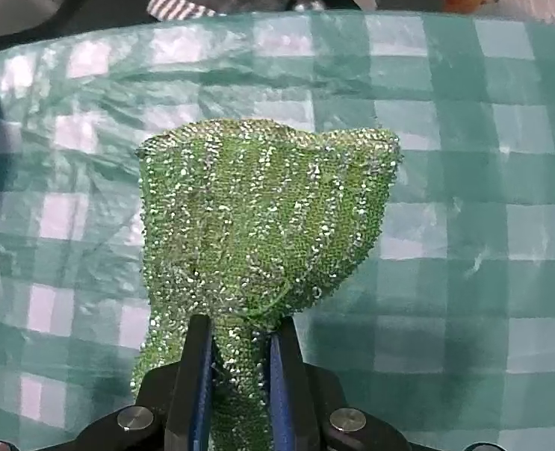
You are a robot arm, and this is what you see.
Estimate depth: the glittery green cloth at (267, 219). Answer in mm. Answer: 121 millimetres.
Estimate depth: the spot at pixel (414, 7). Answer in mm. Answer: 343 millimetres.
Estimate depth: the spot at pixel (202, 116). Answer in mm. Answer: 267 millimetres.
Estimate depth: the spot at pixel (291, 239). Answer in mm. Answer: 118 millimetres.
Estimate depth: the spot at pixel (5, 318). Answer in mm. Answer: 261 millimetres.
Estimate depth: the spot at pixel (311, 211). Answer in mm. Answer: 119 millimetres.
